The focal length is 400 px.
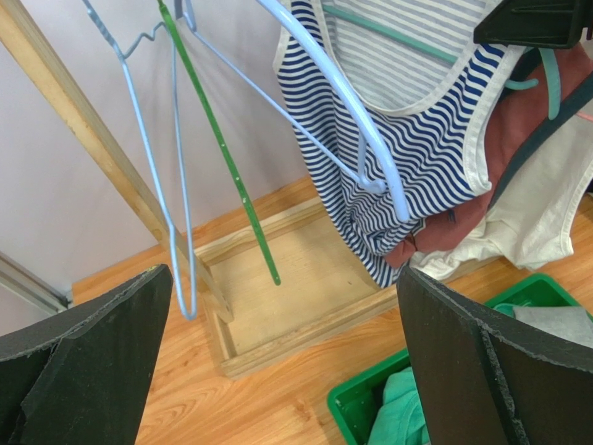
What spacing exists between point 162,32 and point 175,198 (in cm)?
30.6

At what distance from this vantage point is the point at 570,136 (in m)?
0.449

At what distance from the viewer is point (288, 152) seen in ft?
2.601

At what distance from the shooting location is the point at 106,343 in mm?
94

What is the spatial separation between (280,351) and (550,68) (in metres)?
0.495

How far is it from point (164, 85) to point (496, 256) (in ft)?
1.976

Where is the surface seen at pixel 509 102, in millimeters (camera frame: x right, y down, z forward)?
(199, -113, 379)

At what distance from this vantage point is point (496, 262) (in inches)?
26.68

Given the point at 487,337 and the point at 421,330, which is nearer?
the point at 487,337

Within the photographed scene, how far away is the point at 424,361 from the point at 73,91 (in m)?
0.345

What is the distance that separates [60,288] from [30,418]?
2.797 feet

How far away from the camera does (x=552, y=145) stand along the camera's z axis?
478 mm

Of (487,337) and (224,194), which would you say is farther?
(224,194)

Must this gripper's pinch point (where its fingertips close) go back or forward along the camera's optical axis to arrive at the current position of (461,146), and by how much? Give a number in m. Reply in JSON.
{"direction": "forward", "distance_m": 0.228}

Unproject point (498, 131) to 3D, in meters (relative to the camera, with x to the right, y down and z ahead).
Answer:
(0.201, -0.090, 0.404)

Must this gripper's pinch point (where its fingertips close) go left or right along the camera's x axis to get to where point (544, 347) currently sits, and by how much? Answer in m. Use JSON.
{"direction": "right", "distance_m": 0.052}

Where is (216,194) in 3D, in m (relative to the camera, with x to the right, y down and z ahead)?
(-0.159, -0.055, 0.791)

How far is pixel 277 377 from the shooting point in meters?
0.624

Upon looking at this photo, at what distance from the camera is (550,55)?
0.327 metres

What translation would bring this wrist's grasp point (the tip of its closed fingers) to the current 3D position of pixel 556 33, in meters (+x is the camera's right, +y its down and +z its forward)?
(0.188, -0.154, 0.137)

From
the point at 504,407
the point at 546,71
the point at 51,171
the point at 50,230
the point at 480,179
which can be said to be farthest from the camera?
the point at 50,230

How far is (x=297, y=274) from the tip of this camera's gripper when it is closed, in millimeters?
577

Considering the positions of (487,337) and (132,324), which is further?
(132,324)

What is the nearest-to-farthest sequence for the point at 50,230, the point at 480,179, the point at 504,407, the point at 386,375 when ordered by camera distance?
1. the point at 504,407
2. the point at 480,179
3. the point at 386,375
4. the point at 50,230

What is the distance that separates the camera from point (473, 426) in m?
0.090

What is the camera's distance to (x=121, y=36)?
20.57 inches

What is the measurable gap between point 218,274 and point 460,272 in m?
0.425
